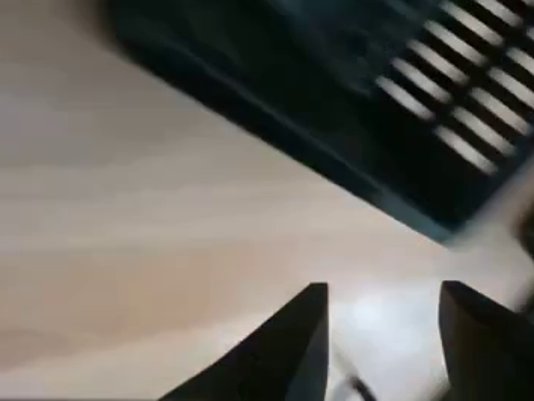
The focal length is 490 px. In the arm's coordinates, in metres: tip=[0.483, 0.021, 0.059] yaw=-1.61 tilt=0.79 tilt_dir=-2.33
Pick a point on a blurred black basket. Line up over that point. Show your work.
Blurred black basket: at (395, 79)
Where the gripper would land: (247, 156)
Gap right in the image ≈ 0.048 m
Gap up in the image ≈ 0.012 m
Image right, in the arm's axes = (cos(yaw), sin(yaw)) = (cos(-1.61), sin(-1.61)) = (-0.039, -0.999)
Image up, in the arm's axes = (-sin(yaw), cos(yaw)) = (0.999, -0.039)
Move = gap right * image right + gap up * image up = 0.048 * (-0.039, -0.999) + 0.012 * (0.999, -0.039) = (0.010, -0.048) m
Goal = tip + move = (0.483, 0.021) + (0.010, -0.048) = (0.493, -0.027) m
Distance to move = sqrt(0.010^2 + (-0.048)^2) = 0.049 m
Lined up to begin with (within 0.02 m)? 0.049 >= 0.02, so no
